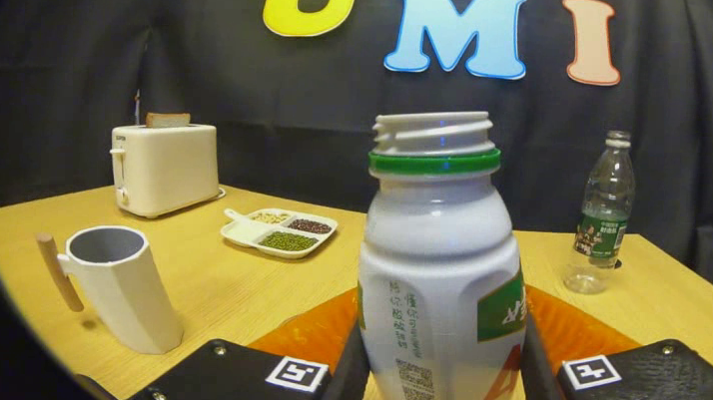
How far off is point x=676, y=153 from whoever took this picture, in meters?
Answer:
0.506
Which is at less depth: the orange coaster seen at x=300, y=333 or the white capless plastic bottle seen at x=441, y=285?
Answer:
white capless plastic bottle
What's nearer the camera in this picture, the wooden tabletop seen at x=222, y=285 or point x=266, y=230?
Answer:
wooden tabletop seen at x=222, y=285
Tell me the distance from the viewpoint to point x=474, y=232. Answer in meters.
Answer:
0.086
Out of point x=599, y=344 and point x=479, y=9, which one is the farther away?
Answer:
point x=479, y=9
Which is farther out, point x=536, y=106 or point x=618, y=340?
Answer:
point x=536, y=106
